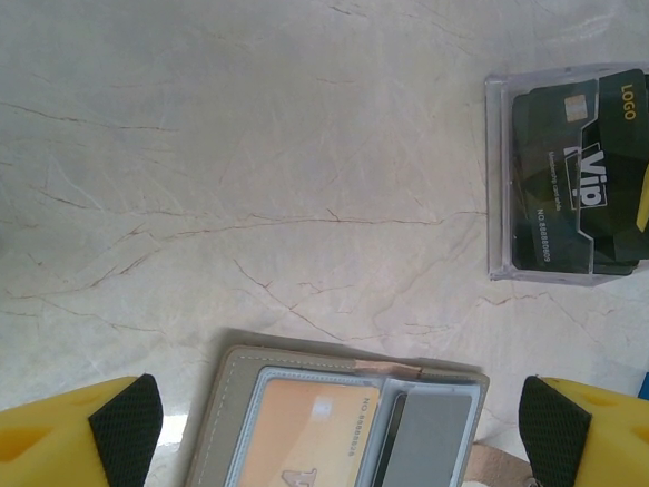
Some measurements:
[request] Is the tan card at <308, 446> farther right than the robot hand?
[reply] No
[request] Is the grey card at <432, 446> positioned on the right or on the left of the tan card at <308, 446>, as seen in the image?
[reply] Right
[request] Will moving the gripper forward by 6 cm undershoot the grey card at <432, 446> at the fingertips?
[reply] Yes
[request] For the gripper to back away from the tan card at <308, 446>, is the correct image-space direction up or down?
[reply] Up
